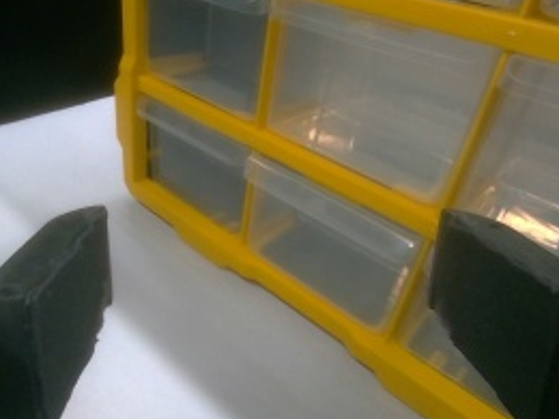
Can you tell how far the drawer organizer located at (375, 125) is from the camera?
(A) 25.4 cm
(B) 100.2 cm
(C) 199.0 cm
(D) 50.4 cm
A
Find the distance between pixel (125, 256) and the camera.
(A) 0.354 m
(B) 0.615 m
A
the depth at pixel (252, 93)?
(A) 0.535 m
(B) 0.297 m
B
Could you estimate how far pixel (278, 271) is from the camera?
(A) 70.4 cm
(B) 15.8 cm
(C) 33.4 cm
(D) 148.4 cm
C
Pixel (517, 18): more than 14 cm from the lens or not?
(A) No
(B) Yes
B
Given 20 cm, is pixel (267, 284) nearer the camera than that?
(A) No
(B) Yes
A
